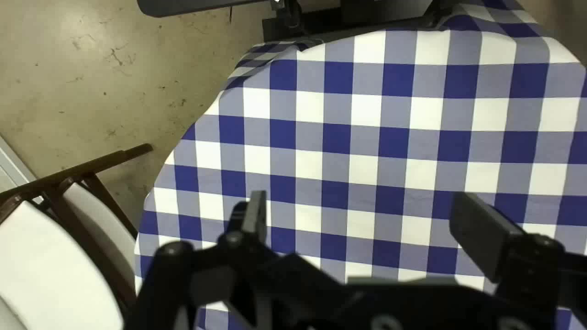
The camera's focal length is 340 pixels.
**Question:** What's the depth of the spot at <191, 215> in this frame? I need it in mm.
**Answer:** 569 millimeters.

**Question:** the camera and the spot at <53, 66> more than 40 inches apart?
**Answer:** Yes

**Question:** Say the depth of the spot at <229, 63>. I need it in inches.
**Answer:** That's 50.4 inches.

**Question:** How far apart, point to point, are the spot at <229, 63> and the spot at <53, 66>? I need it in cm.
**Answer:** Roughly 78.3 centimeters.

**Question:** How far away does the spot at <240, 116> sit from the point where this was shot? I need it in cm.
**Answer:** The spot at <240, 116> sits about 51.2 centimeters away.

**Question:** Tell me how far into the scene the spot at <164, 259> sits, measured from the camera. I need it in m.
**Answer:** Close to 0.102 meters.

